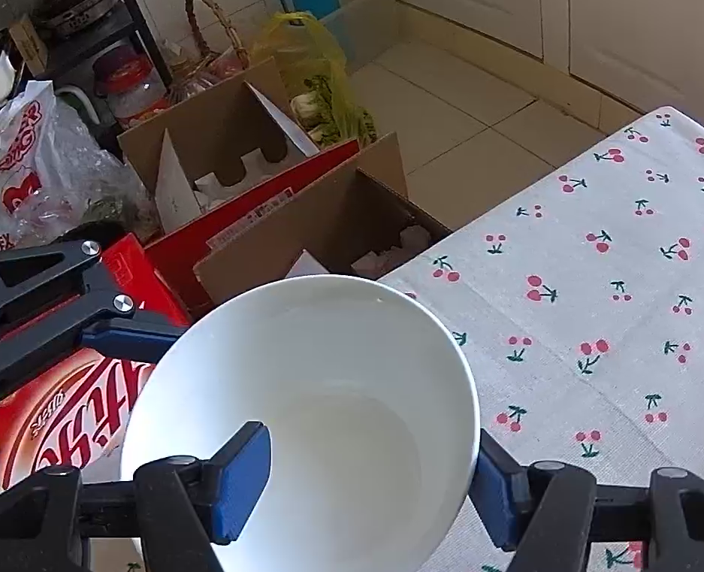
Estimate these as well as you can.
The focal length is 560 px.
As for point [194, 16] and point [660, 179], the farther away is point [194, 16].
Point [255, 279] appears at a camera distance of 26.3 in.
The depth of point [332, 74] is 42.8 in.
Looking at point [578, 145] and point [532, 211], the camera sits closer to point [532, 211].
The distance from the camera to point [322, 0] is 53.3 in.
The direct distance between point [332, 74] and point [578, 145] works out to 21.3 in.
